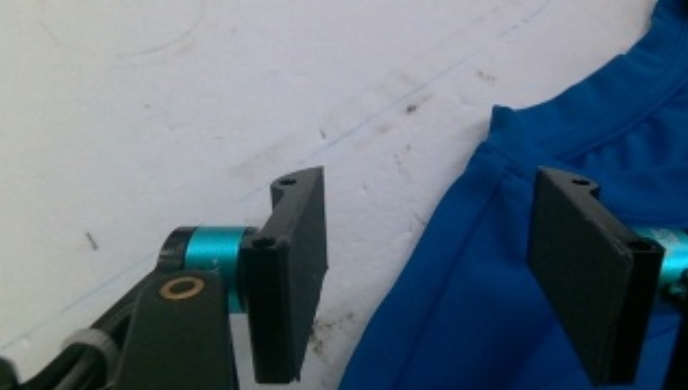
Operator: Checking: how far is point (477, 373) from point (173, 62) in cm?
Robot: 12.7 cm
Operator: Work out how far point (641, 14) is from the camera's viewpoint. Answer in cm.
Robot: 18.9 cm
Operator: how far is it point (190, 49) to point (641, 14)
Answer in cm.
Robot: 18.0 cm
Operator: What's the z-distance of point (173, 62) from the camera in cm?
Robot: 15.3 cm
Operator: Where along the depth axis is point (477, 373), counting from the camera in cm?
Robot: 10.5 cm
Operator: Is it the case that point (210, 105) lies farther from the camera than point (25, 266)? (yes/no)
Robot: yes
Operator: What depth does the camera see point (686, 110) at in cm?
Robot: 15.3 cm
